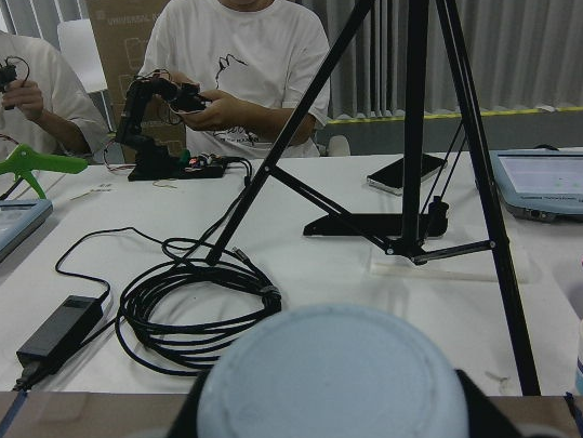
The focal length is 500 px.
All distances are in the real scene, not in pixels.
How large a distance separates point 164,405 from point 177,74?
946mm

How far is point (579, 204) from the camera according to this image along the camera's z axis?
2.477 ft

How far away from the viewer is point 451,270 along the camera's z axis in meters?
0.69

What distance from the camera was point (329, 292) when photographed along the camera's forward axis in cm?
68.2

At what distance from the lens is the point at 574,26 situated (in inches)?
117.18

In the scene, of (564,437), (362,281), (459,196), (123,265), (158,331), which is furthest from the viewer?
(459,196)

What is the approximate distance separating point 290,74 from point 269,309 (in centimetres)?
92.3

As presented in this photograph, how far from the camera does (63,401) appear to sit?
0.46 m

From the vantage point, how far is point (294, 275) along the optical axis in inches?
28.41

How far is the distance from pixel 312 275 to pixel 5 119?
101.9cm

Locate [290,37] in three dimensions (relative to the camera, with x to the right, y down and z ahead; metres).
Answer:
(-0.003, -0.497, 1.367)

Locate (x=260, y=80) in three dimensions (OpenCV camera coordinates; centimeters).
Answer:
(-8.5, -37.7, 136.5)

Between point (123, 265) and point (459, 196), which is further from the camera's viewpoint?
point (459, 196)

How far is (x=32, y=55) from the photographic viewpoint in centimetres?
137.0

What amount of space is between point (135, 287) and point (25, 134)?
875mm

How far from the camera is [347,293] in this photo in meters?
0.68

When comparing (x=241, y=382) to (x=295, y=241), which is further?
(x=295, y=241)

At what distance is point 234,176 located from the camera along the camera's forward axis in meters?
1.02

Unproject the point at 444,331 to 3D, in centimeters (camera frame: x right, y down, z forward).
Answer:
(18.2, 13.5, 60.4)

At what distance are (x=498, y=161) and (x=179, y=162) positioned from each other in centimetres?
63.0

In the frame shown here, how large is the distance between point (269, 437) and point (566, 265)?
700 mm

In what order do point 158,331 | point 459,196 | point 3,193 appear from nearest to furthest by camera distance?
point 158,331
point 459,196
point 3,193

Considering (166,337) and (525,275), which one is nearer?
(166,337)
